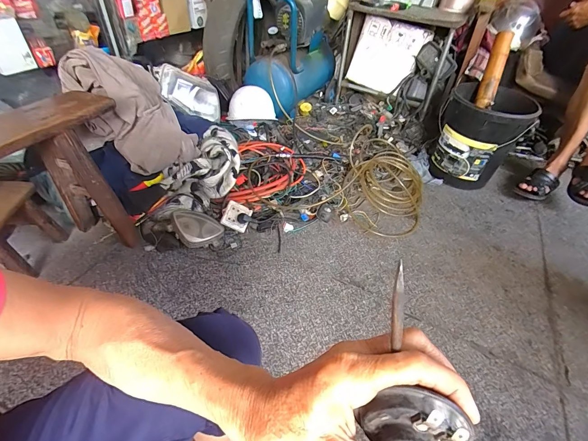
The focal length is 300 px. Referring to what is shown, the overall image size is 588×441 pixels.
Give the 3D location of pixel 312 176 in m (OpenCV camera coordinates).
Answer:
(0.074, -0.176, 1.199)

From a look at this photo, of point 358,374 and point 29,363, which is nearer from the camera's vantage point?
point 358,374

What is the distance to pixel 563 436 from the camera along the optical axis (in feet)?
2.186

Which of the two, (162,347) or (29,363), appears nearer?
(162,347)

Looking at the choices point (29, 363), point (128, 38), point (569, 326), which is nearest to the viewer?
point (29, 363)

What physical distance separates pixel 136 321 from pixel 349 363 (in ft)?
0.640

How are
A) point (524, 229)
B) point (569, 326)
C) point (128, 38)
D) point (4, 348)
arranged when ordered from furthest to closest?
point (128, 38)
point (524, 229)
point (569, 326)
point (4, 348)

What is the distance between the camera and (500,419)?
2.227ft

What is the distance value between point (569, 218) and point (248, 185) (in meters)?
1.327

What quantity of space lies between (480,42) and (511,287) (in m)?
1.240

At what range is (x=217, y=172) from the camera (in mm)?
1005

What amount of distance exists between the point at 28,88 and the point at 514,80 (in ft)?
6.909

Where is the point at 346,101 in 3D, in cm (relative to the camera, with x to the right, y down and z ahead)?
(30.9, -70.3, 178.3)

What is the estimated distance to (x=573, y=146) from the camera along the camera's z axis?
1.302 meters

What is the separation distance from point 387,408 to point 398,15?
1.819 metres

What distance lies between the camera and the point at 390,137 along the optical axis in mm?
1534

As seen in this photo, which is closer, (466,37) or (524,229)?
(524,229)

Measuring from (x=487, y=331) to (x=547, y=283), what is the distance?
0.337 meters

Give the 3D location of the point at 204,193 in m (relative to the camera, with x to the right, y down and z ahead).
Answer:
(-0.300, -0.090, 1.010)

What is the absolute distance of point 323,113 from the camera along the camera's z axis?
174.4 centimetres

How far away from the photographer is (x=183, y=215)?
38.47 inches

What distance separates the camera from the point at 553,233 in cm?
116.7

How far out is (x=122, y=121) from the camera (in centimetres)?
96.3
